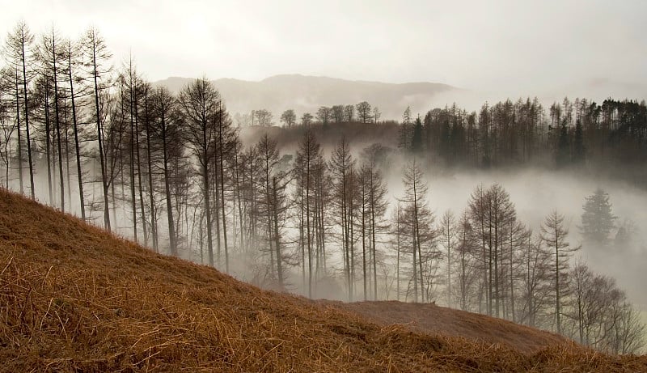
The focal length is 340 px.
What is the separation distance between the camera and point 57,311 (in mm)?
3701

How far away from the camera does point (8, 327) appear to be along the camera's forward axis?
3.23m

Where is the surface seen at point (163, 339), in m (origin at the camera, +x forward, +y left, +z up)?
(3.71, 1.75, -1.68)

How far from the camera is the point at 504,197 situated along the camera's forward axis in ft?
102

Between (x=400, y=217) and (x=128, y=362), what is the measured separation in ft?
109

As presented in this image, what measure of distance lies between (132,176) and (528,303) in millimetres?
35172

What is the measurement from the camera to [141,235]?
45.5 metres

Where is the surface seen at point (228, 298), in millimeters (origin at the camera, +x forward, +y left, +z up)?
(7293, 2046, -2403)

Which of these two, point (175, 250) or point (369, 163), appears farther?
point (369, 163)

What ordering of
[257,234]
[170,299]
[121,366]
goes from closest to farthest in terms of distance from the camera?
[121,366] < [170,299] < [257,234]

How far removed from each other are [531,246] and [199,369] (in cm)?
3933

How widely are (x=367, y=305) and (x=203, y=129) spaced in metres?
16.1

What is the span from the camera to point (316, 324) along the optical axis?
6.08 metres

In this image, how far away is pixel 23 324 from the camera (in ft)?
11.1

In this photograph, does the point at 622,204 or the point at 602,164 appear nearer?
the point at 622,204

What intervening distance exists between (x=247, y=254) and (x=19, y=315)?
3614cm

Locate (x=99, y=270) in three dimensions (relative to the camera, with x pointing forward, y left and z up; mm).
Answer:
(6559, 4346, -1629)

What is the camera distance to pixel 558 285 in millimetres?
29250

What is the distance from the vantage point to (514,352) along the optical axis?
18.6 feet

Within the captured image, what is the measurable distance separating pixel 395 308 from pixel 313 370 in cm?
1303

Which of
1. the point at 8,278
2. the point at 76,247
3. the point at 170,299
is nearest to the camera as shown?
the point at 8,278

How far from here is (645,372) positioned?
4.86 m
